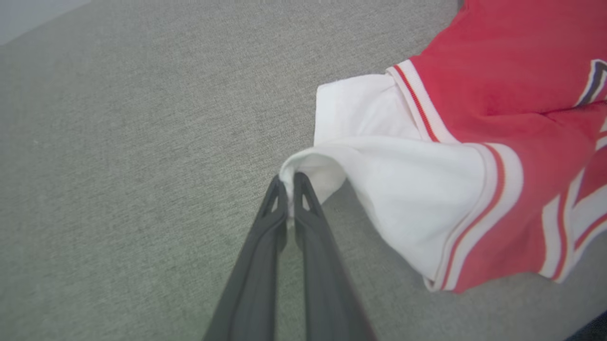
Question: Quick one: depth of point (113, 206) in inches? Digits only.
Answer: 5.4

Question: Is it point (319, 45) or point (88, 200) that's closer to the camera?
Answer: point (88, 200)

Question: Report the depth difference of point (87, 160) with respect to point (326, 246). Answer in inches. Digits only.
Answer: 3.4

Question: How far away from the viewer does point (402, 174) sit in inches? Digits only.
Answer: 4.3

Question: How far does the camera sit from point (473, 297) in inches? Digits only.
Answer: 4.4

Question: What distance is there between point (319, 45) and point (402, 174) in inches? Digits only.
Answer: 4.7

